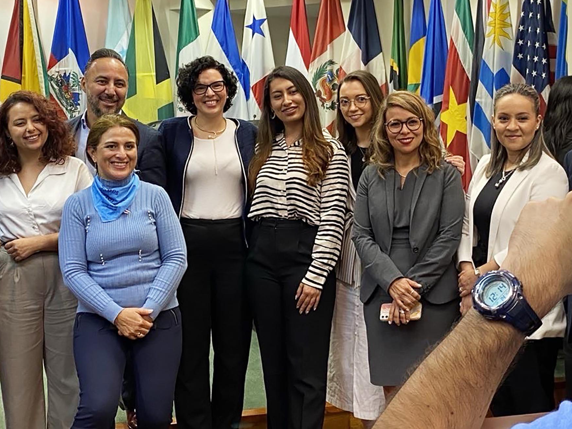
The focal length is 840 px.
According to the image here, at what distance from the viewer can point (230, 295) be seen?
11.4ft

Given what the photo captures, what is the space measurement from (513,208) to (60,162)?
1741mm

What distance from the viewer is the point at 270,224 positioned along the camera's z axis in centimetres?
334

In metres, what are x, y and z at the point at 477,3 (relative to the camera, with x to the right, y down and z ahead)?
(1.27, -1.40, 5.60)

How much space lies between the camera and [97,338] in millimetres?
2981

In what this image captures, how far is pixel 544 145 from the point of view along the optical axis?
3250 mm

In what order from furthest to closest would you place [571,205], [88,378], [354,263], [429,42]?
[429,42], [354,263], [88,378], [571,205]

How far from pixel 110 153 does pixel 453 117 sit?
3167 mm

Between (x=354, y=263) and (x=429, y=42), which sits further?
(x=429, y=42)

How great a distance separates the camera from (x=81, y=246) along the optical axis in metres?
3.04

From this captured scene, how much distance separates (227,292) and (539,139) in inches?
54.1

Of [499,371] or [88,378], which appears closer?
[499,371]

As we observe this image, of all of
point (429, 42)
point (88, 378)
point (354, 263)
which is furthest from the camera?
point (429, 42)

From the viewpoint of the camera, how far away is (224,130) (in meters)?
3.53

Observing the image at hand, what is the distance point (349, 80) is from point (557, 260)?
282 centimetres

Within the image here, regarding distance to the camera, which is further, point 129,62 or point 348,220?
point 129,62

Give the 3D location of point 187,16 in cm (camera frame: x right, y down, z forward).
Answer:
(-78, -156, 667)

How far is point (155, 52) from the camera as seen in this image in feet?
21.8

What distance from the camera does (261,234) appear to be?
11.0ft

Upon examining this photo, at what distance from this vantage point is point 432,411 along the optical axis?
0.74 metres

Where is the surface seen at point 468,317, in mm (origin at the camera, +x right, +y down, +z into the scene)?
(172, 97, 795)

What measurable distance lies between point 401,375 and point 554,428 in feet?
8.86

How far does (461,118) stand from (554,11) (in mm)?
1003
